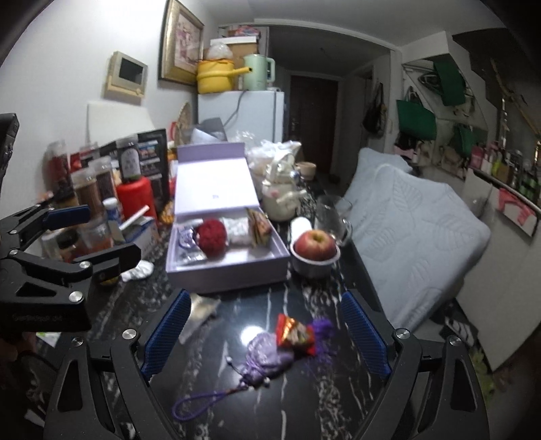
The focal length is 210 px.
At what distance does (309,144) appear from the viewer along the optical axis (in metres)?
3.68

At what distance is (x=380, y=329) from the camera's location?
76mm

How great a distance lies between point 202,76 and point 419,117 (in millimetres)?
1808

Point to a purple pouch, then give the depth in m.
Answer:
[268,354], 0.231 m

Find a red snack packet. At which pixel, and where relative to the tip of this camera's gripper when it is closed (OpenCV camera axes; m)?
[296,334], offset (0.039, 0.100, 0.120)

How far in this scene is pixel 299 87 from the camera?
316.6 cm

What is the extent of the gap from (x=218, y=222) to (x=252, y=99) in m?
0.91

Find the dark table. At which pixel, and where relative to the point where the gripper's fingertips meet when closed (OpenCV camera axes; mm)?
(338,399), offset (92, 181, 64)

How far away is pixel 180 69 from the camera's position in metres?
0.76

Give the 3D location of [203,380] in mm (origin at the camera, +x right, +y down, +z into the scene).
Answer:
(-83, 198, 215)

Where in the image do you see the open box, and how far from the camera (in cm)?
(230,270), 35.0 cm

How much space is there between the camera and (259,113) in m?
1.06

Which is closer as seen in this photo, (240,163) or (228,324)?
(228,324)

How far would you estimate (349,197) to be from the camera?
1.03 metres

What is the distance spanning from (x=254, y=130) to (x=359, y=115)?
8.202 feet

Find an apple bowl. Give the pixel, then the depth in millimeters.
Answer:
(315, 265), 358 millimeters

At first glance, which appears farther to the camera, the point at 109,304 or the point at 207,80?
the point at 207,80

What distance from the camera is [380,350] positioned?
6.6 cm

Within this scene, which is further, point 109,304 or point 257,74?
point 257,74

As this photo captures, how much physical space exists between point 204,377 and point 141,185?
1.440 ft

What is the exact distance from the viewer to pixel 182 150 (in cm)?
59.1

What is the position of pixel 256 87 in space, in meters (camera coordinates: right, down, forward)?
(-0.056, -0.829, 0.999)
